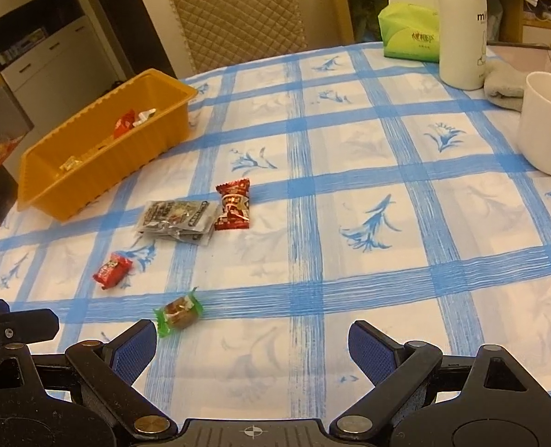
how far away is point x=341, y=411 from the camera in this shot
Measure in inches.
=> Point x=341, y=411 sits about 8 in away.
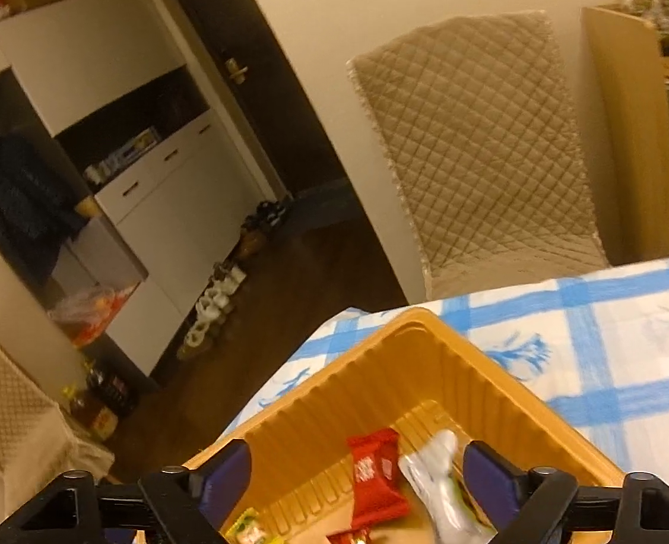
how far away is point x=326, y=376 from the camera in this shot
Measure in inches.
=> Point x=326, y=376 sits about 12 in away.
